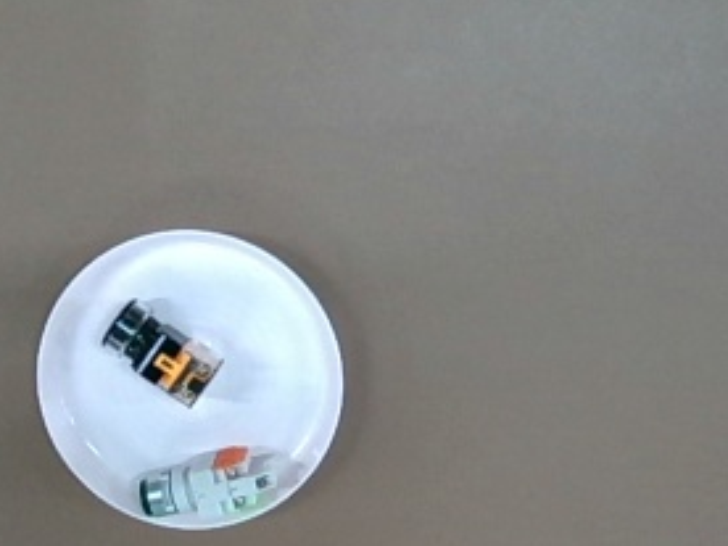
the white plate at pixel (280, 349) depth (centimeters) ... 61.7
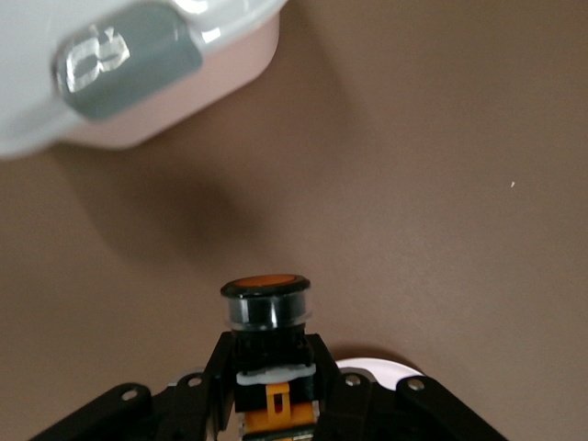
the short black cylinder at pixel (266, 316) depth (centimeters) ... 12.1
